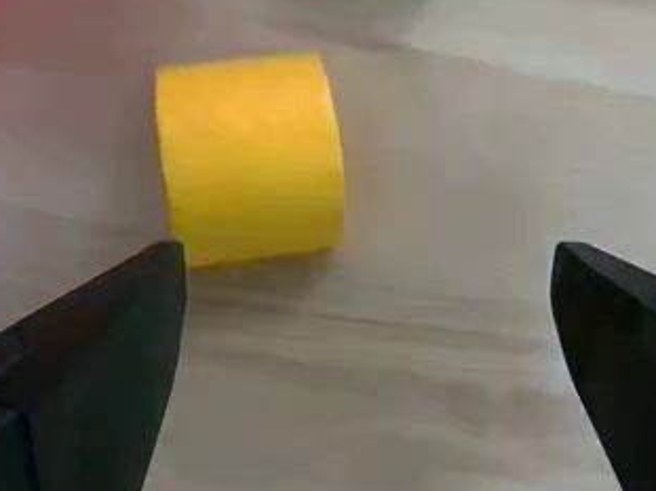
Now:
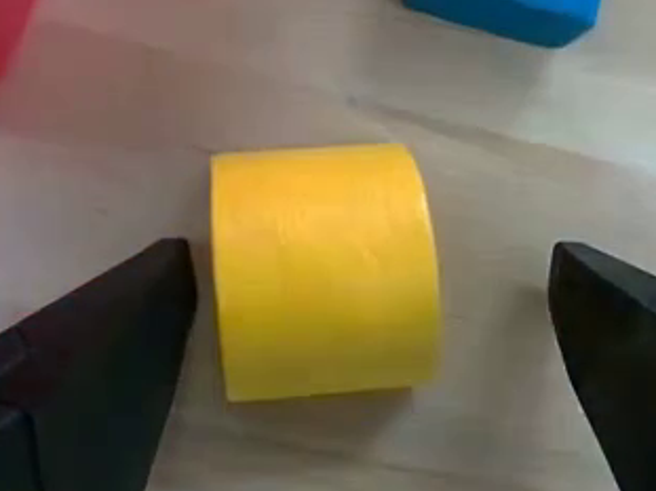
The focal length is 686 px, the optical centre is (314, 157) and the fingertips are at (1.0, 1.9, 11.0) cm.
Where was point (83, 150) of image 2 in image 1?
[46, 71]
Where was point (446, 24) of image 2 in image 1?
out of view
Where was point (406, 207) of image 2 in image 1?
[315, 105]
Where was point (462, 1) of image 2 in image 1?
out of view
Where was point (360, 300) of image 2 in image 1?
[282, 181]
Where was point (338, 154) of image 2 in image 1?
[258, 63]
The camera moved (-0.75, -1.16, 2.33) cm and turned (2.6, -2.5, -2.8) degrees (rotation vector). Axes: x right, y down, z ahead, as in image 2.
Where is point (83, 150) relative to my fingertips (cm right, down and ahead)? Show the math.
In image 1: (46, 71)
Lens distortion: small
Without the rotation = (46, 71) rotated by (-2.6, 2.5, 2.8) degrees = (85, 92)
Disparity in y = 92 - 150 = -58 px
Pixels from centre = 92 - 157 = -65 px
Depth = (focal length * move down - pixels from centre * move ahead) / disparity = (686 * (-1.16) - (-65) * 2.33) / (-58) = (-795.76 - (-151.45)) / (-58) = -644.31 / (-58) = 11.1 cm
Right of the camera = (x - centre x) * depth / focal length = (83 - 314) * 11.1 / 686 = -3.7 cm
Down from the camera = (y - centre y) * depth / focal length = (150 - 157) * 11.1 / 686 = -0.1 cm
Offset = (right, down, depth) - fingertips = (-3.7, -0.1, 11.1) - (1.0, 1.9, 11.0) = (-4.7, -2.0, 0.1) cm
Between the fingers? no
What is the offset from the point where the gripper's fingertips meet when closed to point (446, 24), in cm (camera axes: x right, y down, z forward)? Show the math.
In image 1: out of view, so can't triangulate
Depth by eye ~ 11.4 cm
Right of the camera = (x - centre x) * depth / focal length = (446 - 314) * 11.4 / 686 = 2.2 cm
Down from the camera = (y - centre y) * depth / focal length = (24 - 157) * 11.4 / 686 = -2.2 cm
Offset = (right, down, depth) - fingertips = (2.2, -2.2, 11.4) - (1.0, 1.9, 11.0) = (1.2, -4.1, 0.4) cm
Between the fingers? no
